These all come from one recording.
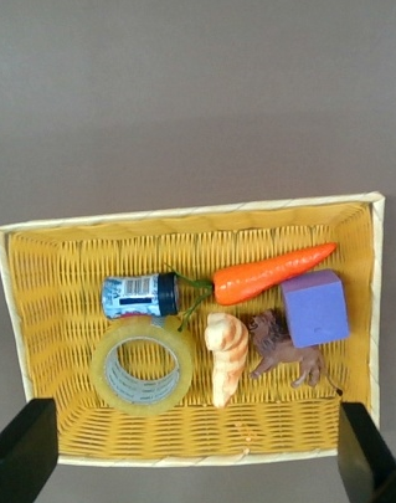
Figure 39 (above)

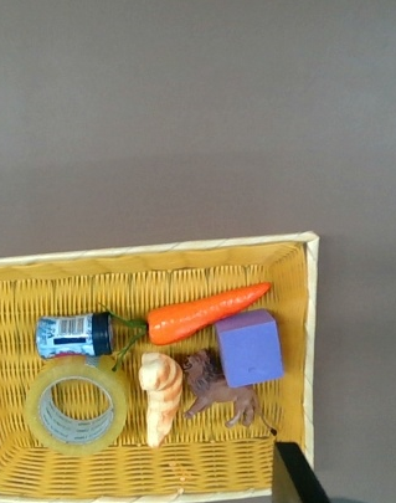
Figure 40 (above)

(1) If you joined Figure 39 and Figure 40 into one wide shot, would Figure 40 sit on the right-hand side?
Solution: yes
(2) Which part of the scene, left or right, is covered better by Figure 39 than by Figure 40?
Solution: left
